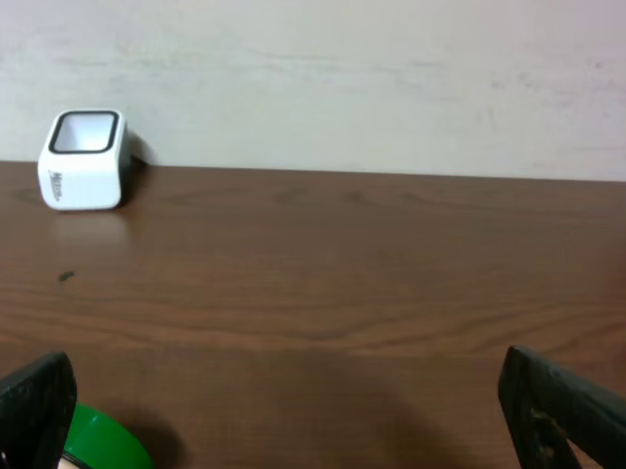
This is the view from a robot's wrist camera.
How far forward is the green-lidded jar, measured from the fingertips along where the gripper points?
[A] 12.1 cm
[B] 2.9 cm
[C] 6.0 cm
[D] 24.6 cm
[C] 6.0 cm
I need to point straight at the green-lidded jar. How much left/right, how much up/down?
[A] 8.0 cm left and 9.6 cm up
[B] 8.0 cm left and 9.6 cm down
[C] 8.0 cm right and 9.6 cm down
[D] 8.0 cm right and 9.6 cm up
[B] 8.0 cm left and 9.6 cm down
